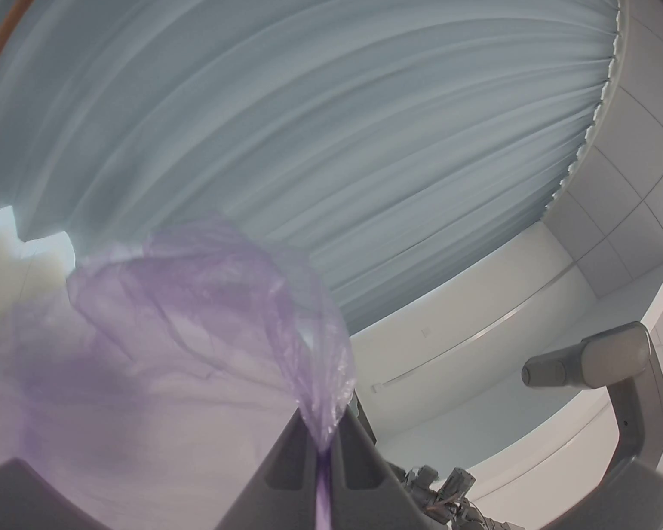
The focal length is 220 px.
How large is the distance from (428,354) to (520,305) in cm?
104.0

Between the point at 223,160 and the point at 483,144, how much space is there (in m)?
0.964

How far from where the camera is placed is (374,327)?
2.021m

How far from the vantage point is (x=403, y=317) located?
1.991m

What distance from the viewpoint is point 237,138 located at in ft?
1.595

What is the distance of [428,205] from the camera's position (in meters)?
0.953

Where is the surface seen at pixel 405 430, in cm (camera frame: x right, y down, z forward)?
(67.7, 143.6, 159.7)

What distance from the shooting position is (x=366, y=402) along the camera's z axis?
1798mm

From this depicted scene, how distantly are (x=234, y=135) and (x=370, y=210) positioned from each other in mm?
545

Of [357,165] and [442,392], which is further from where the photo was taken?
[442,392]

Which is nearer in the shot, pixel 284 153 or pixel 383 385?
pixel 284 153

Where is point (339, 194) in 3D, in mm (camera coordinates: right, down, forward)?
(27, -227, 705)

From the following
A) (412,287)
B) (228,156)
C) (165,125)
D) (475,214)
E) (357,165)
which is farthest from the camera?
(412,287)

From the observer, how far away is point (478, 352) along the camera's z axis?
5.629ft

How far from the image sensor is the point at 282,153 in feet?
1.738

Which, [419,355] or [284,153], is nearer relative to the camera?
[284,153]

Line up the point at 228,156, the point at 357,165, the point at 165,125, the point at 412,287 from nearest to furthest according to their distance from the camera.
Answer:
the point at 165,125 → the point at 228,156 → the point at 357,165 → the point at 412,287

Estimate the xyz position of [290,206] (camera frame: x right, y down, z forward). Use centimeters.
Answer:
(-12.9, -18.7, 69.3)

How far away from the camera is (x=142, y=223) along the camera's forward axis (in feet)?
1.667

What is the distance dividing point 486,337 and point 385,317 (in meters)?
0.977

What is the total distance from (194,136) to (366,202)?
595mm

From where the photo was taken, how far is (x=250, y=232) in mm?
698

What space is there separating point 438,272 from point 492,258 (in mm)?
836
